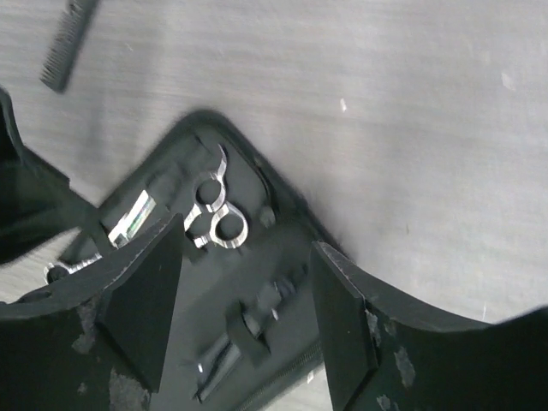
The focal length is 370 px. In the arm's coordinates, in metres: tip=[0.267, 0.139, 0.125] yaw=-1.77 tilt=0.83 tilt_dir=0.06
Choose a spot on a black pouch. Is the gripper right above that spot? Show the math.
Black pouch: pixel (243, 348)
Where the gripper would land: (288, 218)
Error right in the picture ≈ -0.027 m
Error up in the picture ≈ -0.091 m
Picture right, in the arm's axes = (cos(yaw), sin(yaw)) = (cos(-1.77), sin(-1.77)) = (-0.198, -0.980)
Picture up, in the arm's axes = (-sin(yaw), cos(yaw)) = (0.980, -0.198)
Move = error right × picture right + error up × picture up = -0.027 × (-0.198, -0.980) + (-0.091) × (0.980, -0.198) = (-0.084, 0.044) m
New position = tip + move = (0.267, 0.139) + (-0.084, 0.044) = (0.183, 0.183) m
Distance to move = √((-0.084)² + 0.044²) = 0.095 m
Lined up (within 0.02 m)? 0.095 ≥ 0.02, so no
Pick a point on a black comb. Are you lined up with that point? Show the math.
Black comb: pixel (59, 74)
Where the gripper would land: (288, 218)
Error right in the picture ≈ -0.184 m
Error up in the picture ≈ 0.109 m
Picture right, in the arm's axes = (cos(yaw), sin(yaw)) = (cos(-1.77), sin(-1.77)) = (-0.198, -0.980)
Picture up, in the arm's axes = (-sin(yaw), cos(yaw)) = (0.980, -0.198)
Move = error right × picture right + error up × picture up = -0.184 × (-0.198, -0.980) + 0.109 × (0.980, -0.198) = (0.143, 0.159) m
New position = tip + move = (0.267, 0.139) + (0.143, 0.159) = (0.410, 0.298) m
Distance to move = √(0.143² + 0.159²) = 0.214 m
Lined up (within 0.02 m)? 0.214 ≥ 0.02, so no
